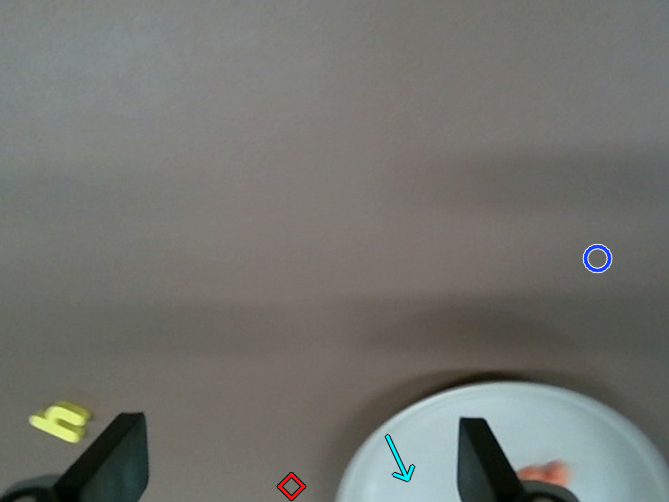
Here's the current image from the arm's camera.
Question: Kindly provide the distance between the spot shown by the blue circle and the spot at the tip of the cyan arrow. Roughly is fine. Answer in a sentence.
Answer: I'd say 7 inches.

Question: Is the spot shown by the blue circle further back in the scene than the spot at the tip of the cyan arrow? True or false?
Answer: False.

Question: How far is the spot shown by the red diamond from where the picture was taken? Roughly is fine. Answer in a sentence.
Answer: The camera is 14 inches from the spot shown by the red diamond.

